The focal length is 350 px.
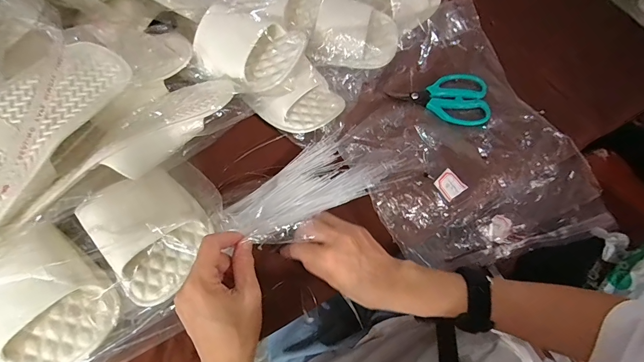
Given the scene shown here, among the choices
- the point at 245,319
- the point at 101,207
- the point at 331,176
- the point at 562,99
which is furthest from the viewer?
the point at 562,99

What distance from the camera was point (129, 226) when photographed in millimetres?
345

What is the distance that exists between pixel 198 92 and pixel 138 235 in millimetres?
168

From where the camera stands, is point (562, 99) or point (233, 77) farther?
point (562, 99)

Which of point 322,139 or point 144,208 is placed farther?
point 322,139

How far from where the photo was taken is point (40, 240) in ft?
1.08

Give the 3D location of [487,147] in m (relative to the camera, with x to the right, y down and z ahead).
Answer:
(0.215, -0.044, 0.448)

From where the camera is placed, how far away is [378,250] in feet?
1.15

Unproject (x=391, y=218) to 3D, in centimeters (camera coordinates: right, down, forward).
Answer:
(7.8, 4.2, 38.7)

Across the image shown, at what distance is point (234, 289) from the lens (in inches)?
12.49

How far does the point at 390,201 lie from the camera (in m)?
0.39

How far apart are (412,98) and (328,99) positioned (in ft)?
0.39

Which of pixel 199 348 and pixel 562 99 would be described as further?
pixel 562 99

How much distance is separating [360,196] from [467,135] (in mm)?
184

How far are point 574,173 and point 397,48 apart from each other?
28.3 centimetres

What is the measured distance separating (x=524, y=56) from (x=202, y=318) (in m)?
0.56

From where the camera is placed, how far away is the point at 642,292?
0.61 metres

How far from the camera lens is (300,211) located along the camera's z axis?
37.7 centimetres

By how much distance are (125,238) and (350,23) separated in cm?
37.3

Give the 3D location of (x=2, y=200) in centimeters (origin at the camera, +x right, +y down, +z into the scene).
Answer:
(-28.6, 1.7, 31.0)

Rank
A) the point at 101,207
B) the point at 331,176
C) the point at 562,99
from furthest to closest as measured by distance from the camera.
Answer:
the point at 562,99 → the point at 331,176 → the point at 101,207

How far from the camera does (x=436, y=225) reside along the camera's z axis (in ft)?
1.31

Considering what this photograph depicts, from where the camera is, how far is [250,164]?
44.5 centimetres
